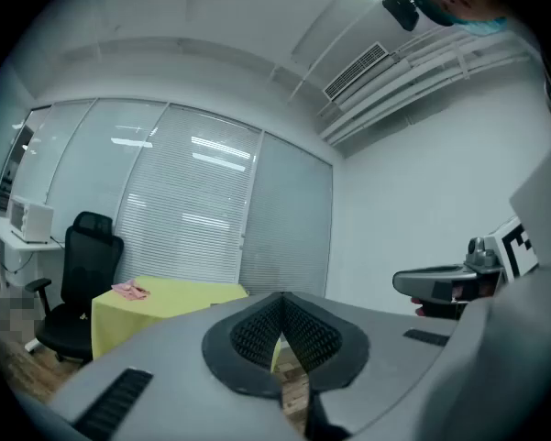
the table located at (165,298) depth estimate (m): 0.5
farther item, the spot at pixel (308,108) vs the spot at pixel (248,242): spot at pixel (308,108)
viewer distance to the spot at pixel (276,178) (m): 1.4
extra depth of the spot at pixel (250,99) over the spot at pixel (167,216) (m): 0.5
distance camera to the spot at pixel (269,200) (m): 1.3
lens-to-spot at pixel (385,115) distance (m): 1.2
